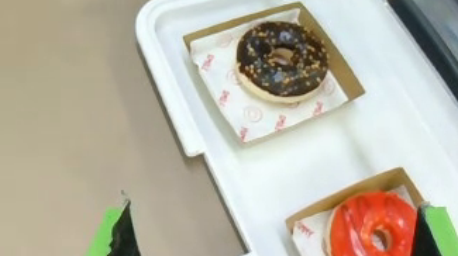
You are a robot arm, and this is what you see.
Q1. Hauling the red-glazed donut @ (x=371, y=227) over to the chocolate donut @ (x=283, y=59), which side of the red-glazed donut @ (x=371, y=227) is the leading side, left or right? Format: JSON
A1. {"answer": "left"}

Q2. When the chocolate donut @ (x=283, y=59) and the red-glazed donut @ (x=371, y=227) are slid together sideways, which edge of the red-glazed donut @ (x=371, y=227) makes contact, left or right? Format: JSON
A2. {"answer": "left"}

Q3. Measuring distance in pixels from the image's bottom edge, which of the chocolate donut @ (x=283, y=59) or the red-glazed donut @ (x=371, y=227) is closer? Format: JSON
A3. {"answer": "the red-glazed donut"}

